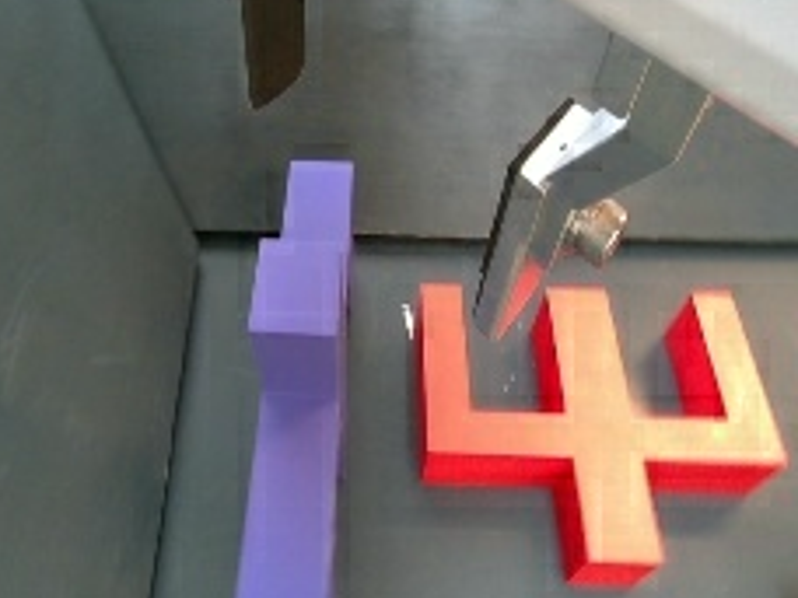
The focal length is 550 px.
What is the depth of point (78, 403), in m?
0.235
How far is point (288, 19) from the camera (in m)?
0.130
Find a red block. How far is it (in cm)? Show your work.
Position in the image: (603, 459)
Endpoints: (422, 431), (779, 440)
Apparent size = √((779 − 422)² + (440 − 431)²) = 357 px
Actual size ≈ 15.7 cm
Distance from the camera = focal length × actual size ÷ apparent size = 550 × 15.7 ÷ 357 = 24.2 cm
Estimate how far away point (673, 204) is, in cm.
31.2
